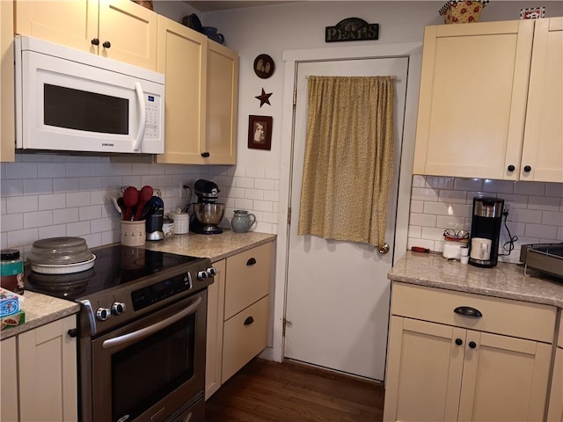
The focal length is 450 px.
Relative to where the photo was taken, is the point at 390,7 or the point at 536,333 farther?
the point at 390,7

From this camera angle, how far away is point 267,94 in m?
3.12

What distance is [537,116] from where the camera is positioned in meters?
2.22

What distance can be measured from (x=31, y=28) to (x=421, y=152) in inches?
73.8

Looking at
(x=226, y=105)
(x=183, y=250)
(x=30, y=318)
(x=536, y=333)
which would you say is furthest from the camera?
(x=226, y=105)

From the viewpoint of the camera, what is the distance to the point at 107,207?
2561mm

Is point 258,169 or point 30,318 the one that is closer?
point 30,318

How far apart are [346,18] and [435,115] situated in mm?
949

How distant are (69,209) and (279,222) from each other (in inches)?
53.9

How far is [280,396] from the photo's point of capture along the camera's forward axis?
9.22 feet

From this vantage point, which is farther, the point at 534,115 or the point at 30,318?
the point at 534,115

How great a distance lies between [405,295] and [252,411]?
3.77 feet

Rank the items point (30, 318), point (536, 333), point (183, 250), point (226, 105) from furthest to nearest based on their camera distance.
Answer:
point (226, 105) > point (183, 250) > point (536, 333) > point (30, 318)

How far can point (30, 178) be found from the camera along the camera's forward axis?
2105 mm

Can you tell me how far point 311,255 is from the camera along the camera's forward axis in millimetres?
3102

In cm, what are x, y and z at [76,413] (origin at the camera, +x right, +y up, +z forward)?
(-75, -75, 167)

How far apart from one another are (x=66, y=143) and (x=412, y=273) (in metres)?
1.67

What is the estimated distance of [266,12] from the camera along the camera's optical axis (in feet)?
10.1

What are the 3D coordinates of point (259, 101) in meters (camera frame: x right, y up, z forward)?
(-0.15, 0.76, 3.16)

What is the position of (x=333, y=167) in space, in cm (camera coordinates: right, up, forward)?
(34, 28, 294)

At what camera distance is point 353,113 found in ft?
9.41

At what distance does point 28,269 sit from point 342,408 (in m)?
1.88

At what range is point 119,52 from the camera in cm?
210
